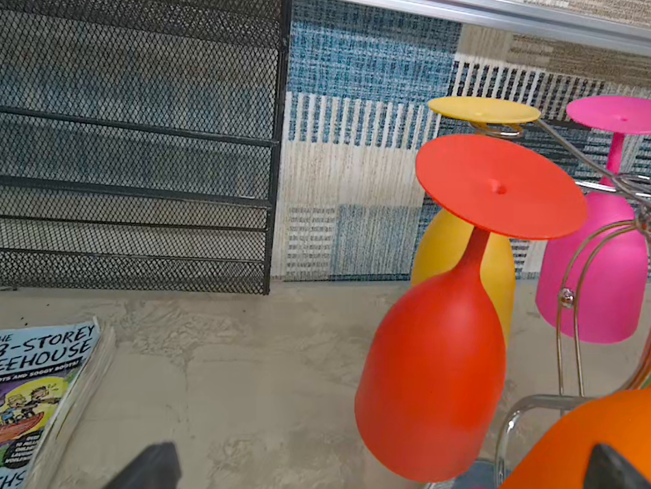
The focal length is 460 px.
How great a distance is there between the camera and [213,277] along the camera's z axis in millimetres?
614

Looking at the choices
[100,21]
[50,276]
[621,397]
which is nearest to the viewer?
[621,397]

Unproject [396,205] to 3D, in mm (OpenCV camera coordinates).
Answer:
(105, -54, 656)

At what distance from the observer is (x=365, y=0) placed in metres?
0.453

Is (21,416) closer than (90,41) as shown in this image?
Yes

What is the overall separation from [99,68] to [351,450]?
0.441 meters

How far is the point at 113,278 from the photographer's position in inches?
23.71

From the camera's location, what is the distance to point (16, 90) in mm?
500

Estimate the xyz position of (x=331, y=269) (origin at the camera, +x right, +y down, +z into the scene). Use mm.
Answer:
(12, 32, 682)

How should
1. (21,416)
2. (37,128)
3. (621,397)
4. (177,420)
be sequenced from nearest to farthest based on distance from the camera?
(621,397), (21,416), (177,420), (37,128)

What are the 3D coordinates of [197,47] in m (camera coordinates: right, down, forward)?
(-0.132, -0.196, 0.494)

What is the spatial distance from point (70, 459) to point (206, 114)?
334 mm

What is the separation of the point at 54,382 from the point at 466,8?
529mm

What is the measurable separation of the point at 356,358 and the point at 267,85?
1.028 ft

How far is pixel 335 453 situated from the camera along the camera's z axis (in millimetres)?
455

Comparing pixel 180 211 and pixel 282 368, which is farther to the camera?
pixel 180 211

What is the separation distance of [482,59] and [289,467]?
1.616 ft

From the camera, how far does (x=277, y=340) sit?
57.2cm

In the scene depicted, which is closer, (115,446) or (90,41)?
(115,446)

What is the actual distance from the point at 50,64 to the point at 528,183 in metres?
0.491

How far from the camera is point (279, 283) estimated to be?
657 millimetres

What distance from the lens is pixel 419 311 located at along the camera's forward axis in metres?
0.265

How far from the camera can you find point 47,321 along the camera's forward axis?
561mm
